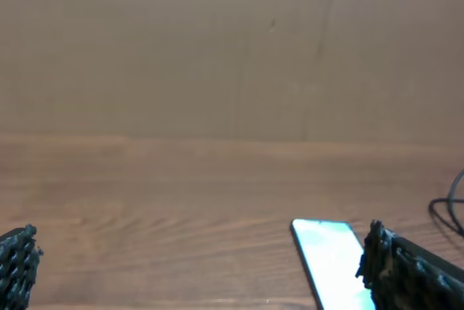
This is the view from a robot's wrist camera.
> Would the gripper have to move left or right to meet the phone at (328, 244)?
Right, judging by the image.
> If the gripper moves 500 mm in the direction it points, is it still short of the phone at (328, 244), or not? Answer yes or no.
no
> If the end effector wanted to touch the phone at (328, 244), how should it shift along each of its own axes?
It's 163 mm right, 210 mm down and 208 mm forward in the gripper's frame.
